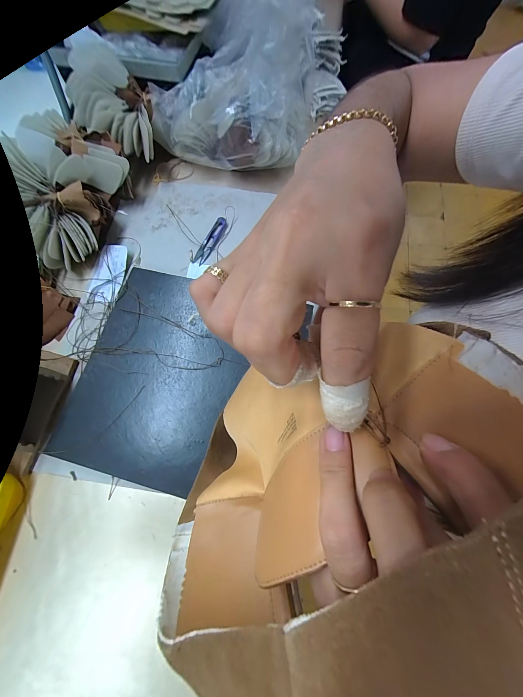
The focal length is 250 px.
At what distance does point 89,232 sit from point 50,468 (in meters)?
0.36

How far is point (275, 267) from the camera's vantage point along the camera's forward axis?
0.271 ft

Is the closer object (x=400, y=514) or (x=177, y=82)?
(x=400, y=514)

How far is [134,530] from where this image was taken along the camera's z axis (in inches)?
13.10

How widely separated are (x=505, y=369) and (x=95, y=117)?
0.62 meters

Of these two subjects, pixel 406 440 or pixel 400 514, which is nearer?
pixel 400 514

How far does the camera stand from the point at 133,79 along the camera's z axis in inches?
17.58

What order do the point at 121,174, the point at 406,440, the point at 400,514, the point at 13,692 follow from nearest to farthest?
1. the point at 400,514
2. the point at 406,440
3. the point at 13,692
4. the point at 121,174

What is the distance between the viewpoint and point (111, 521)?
0.34 meters

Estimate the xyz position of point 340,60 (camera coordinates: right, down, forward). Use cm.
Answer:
(16.6, -60.4, 53.2)

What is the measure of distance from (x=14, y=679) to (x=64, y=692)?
6.1 centimetres

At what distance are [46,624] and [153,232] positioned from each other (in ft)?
1.87

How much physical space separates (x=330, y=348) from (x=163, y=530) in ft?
1.22

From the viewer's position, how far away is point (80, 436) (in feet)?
1.11

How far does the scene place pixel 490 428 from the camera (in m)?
0.10

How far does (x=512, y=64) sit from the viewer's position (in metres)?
0.17

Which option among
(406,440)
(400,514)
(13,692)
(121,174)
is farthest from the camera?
(121,174)

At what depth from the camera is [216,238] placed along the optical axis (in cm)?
45.3

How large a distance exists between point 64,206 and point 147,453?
1.339ft

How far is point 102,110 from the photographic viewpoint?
0.41 metres

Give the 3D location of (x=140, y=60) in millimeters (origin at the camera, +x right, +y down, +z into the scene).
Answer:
(-211, -502, 443)

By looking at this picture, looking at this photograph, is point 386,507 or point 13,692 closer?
point 386,507

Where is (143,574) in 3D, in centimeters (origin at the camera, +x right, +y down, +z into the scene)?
(-14.8, 28.3, 31.8)
